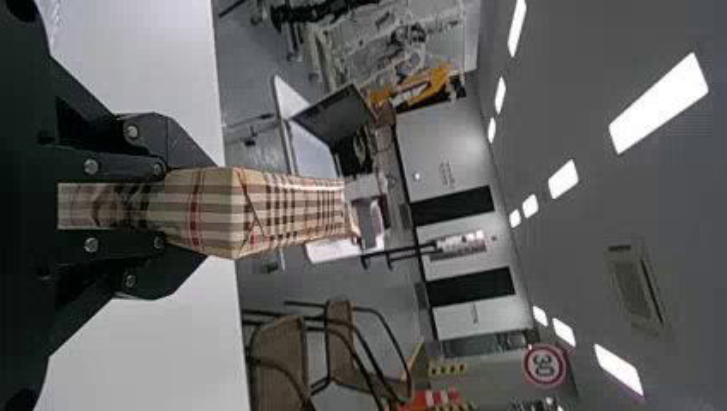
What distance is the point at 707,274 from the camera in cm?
250.4

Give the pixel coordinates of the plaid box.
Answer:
(287,206)

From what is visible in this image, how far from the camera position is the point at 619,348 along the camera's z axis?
13.897ft

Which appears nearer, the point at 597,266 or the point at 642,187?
the point at 642,187

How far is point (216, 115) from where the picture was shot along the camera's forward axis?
22.73 inches

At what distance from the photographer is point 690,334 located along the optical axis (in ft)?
9.35

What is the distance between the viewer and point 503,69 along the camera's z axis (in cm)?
668.5

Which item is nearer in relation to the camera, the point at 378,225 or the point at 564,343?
the point at 378,225

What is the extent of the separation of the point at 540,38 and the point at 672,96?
103.29 inches

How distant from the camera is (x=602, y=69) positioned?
10.874 feet

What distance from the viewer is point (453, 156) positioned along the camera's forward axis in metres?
9.30

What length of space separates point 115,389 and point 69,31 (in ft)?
1.13

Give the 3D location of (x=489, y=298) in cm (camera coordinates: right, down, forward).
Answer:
(298.7, 236.8, 923.5)

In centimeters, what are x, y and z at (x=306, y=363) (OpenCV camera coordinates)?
(-25.7, 65.3, 151.1)

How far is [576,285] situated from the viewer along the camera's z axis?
532.0 centimetres

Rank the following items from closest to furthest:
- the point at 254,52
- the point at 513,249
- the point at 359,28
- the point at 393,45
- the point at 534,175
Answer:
the point at 254,52 < the point at 393,45 < the point at 359,28 < the point at 534,175 < the point at 513,249

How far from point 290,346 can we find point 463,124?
8594mm

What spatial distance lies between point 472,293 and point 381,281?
4854mm
